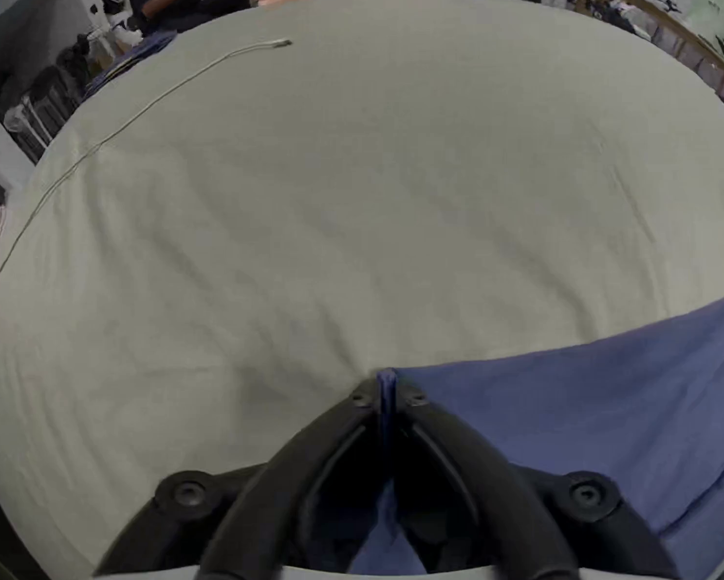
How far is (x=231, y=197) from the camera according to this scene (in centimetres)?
15.4

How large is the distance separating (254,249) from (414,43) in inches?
10.73

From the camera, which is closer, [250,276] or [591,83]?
[250,276]

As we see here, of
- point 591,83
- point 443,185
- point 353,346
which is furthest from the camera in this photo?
point 591,83

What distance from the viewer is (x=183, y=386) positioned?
0.401 ft

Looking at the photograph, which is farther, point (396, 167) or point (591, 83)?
point (591, 83)

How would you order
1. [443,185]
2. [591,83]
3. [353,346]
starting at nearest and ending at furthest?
[353,346]
[443,185]
[591,83]

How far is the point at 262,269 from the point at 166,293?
0.064m

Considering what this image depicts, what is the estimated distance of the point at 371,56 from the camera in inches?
8.00

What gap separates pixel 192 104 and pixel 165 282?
205 millimetres

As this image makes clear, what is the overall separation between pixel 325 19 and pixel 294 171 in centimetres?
33.2

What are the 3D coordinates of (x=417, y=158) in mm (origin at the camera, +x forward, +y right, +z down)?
(150, 32, -78)

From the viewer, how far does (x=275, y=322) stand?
0.126m

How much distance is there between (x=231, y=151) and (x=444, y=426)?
0.678 feet

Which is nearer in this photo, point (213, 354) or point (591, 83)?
point (213, 354)

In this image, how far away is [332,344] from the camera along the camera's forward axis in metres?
0.123

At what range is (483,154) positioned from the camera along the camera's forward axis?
5.82 inches

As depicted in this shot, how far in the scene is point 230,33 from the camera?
0.985ft

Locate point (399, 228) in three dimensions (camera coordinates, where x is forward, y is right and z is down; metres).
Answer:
(0.136, 0.019, -0.031)

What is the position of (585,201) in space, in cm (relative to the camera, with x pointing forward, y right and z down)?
(13.0, 14.1, -5.3)

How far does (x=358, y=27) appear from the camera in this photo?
0.241 m

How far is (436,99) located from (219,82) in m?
0.233

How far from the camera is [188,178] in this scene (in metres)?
0.166
